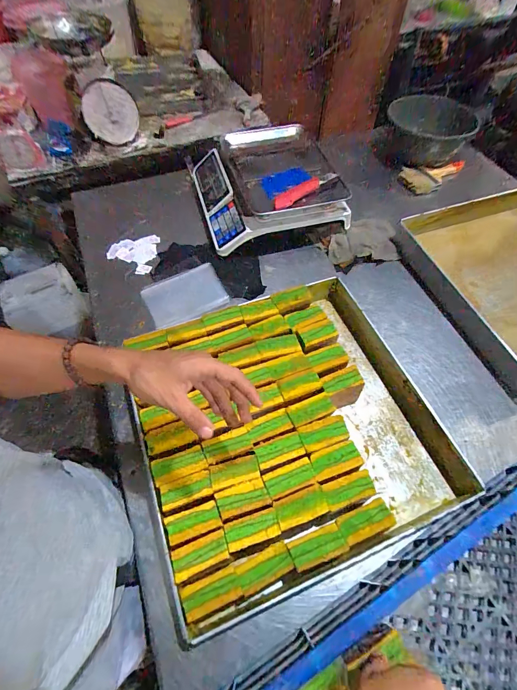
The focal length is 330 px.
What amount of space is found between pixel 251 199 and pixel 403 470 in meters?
0.638

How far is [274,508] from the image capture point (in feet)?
1.473

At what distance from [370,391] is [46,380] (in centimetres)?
51.7

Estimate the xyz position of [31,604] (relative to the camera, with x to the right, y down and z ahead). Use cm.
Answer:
(-18.3, 20.8, 26.2)

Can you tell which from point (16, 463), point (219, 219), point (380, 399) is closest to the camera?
point (16, 463)

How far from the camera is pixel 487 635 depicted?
0.428 m

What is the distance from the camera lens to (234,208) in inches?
30.42

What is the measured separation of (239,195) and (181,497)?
0.647 metres

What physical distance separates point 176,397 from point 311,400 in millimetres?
266

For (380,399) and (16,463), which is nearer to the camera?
(16,463)

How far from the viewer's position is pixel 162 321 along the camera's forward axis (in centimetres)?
74.4

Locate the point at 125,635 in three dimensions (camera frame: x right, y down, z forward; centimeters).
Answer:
(-18.7, 40.7, 45.6)

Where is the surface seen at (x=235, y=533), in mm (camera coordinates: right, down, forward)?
(-31, 251, 434)

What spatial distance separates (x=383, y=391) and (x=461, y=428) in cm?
14.4

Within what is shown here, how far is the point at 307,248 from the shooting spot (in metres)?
0.799

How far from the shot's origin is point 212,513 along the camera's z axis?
1.466 feet

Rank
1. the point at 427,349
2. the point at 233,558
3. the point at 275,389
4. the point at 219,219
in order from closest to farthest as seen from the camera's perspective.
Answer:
the point at 233,558, the point at 275,389, the point at 427,349, the point at 219,219

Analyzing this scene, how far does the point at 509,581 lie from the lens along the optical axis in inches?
18.04

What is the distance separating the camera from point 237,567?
41.4cm

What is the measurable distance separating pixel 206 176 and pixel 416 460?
80.6 cm

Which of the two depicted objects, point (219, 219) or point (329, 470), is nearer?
point (329, 470)

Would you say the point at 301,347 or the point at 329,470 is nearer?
the point at 329,470

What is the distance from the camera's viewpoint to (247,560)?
419 mm
